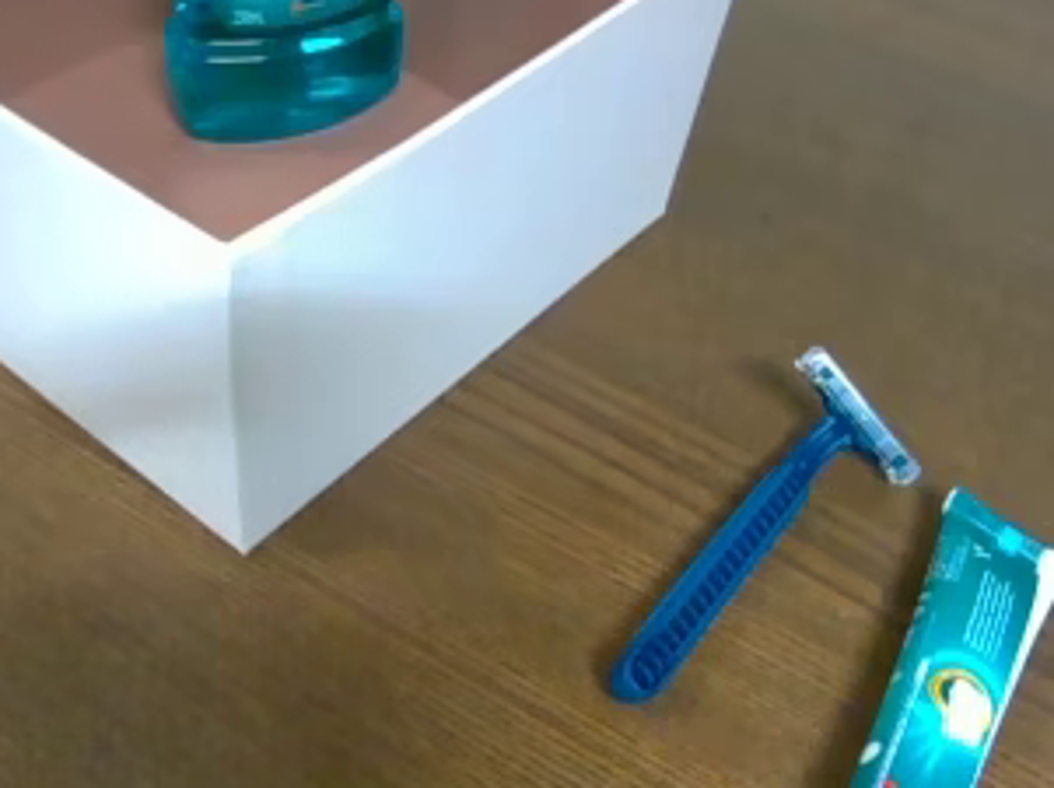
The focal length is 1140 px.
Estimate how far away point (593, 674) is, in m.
0.26
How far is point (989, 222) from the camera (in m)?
0.38
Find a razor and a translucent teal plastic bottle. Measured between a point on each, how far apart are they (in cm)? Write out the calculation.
Razor: at (852, 429), depth ~ 30.5 cm
Translucent teal plastic bottle: at (292, 19), depth ~ 34.3 cm
Offset in the image plane ~ 20.0 cm
Depth offset = 34.3 - 30.5 = 3.8 cm
Total distance = sqrt(offset in the image plane**2 + depth offset**2) = sqrt(20.0**2 + 3.8**2) = 20.4 cm
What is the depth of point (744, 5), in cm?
45.4
